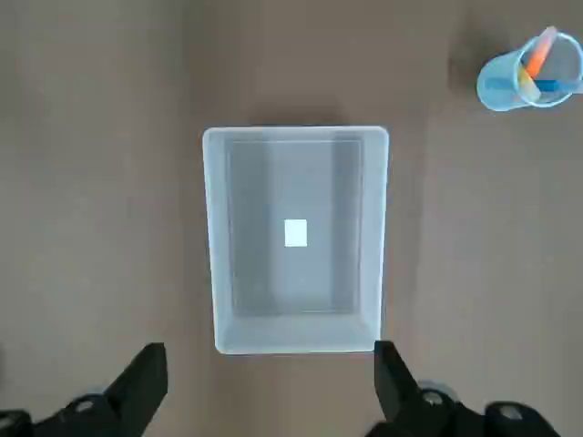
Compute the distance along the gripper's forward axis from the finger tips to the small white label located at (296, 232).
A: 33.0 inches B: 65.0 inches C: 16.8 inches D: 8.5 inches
C
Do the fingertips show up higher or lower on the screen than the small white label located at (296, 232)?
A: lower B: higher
A
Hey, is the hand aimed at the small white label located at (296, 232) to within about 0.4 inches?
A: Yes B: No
B
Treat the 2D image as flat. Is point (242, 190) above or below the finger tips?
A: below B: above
B
